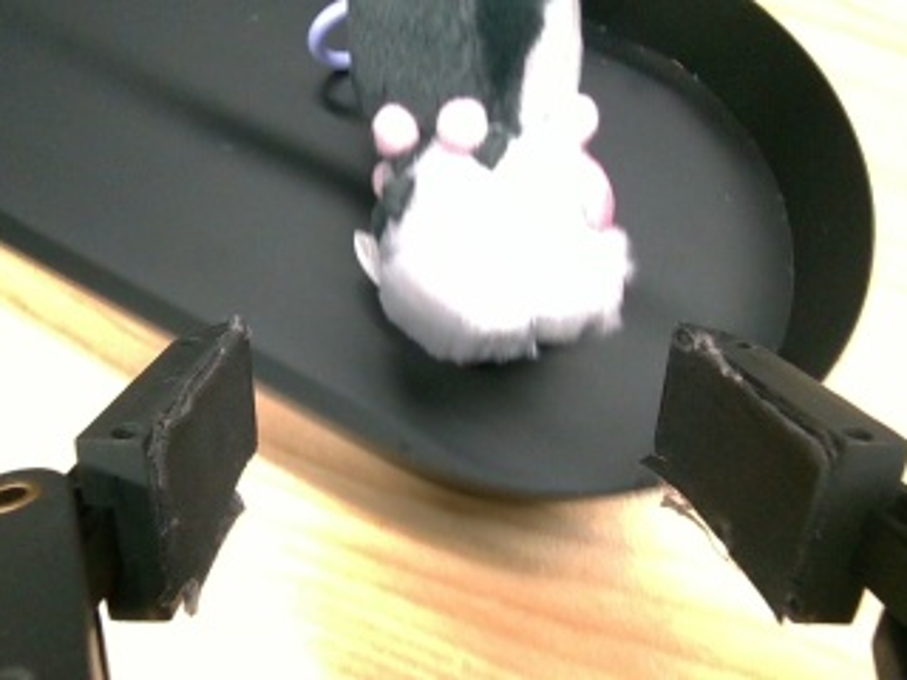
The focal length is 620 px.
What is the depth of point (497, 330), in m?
0.12
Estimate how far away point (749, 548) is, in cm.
7.8
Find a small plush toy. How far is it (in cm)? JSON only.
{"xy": [494, 242], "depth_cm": 12.0}
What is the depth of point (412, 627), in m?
0.14
